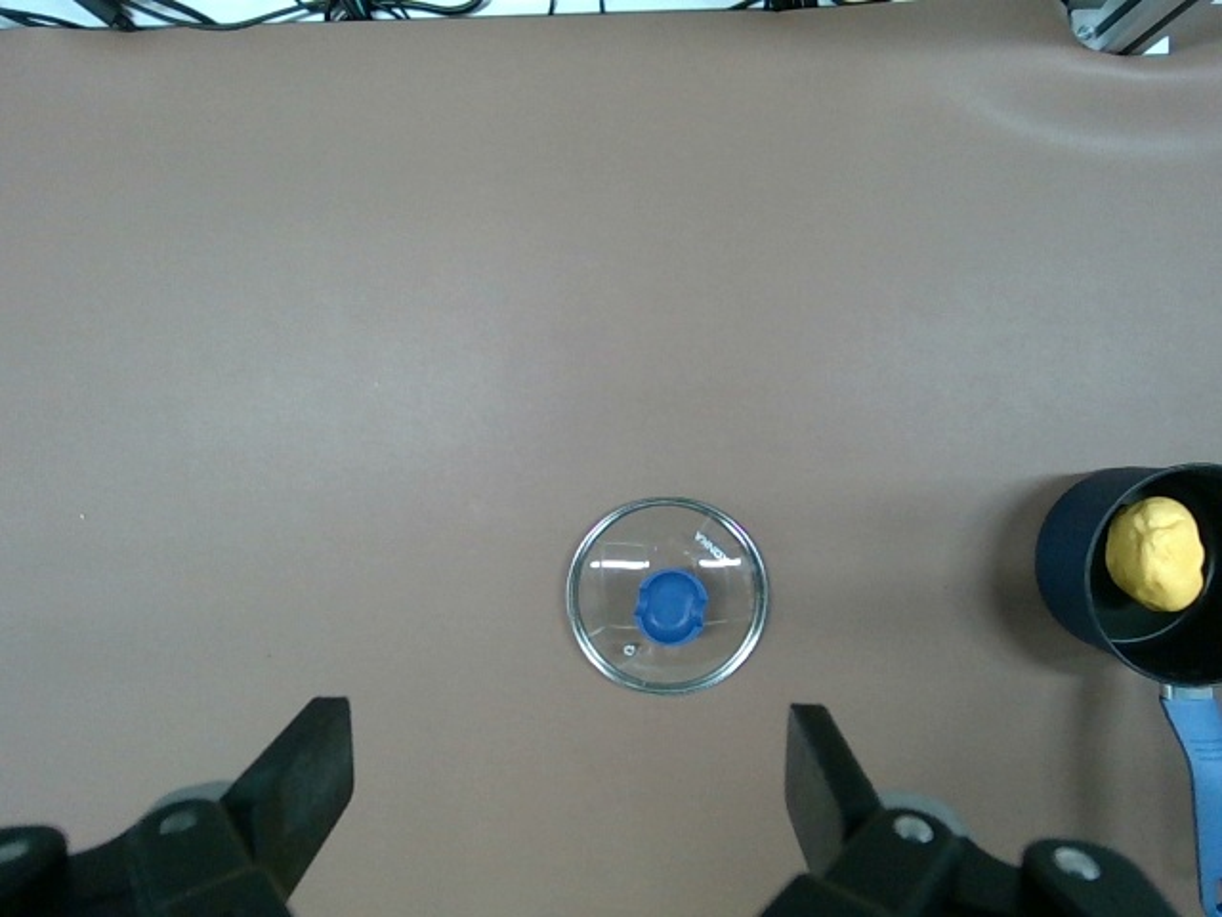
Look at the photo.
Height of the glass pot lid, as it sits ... 5.3 cm
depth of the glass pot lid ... 59.5 cm
